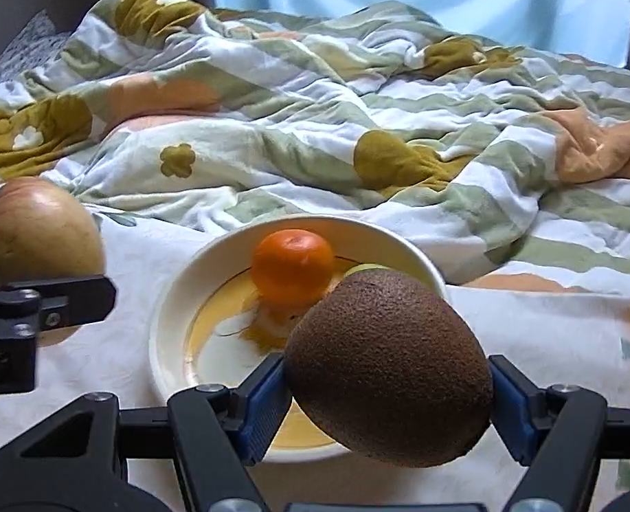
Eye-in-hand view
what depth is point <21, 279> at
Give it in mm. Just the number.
163
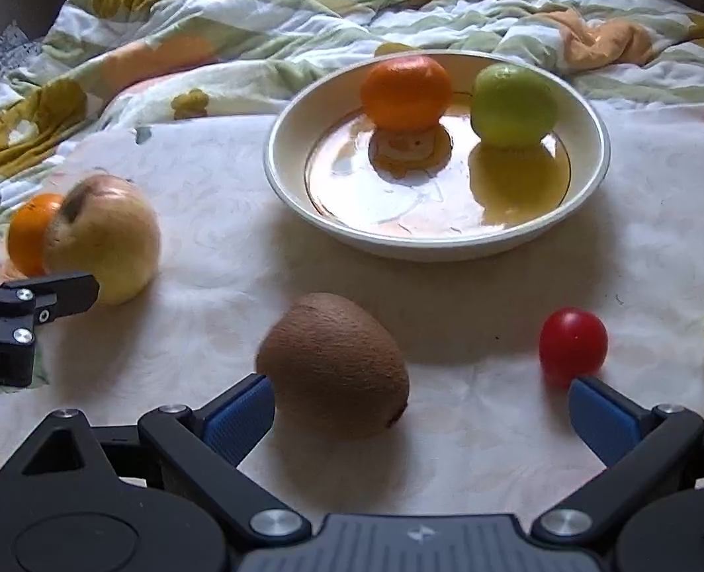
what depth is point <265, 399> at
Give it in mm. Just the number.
122
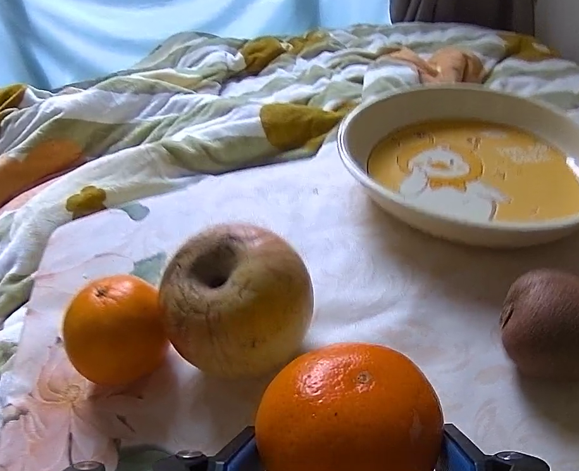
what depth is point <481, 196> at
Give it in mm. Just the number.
291
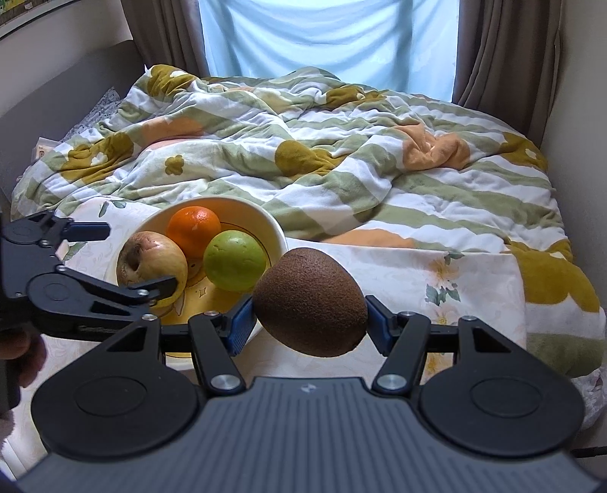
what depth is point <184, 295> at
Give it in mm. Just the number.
250
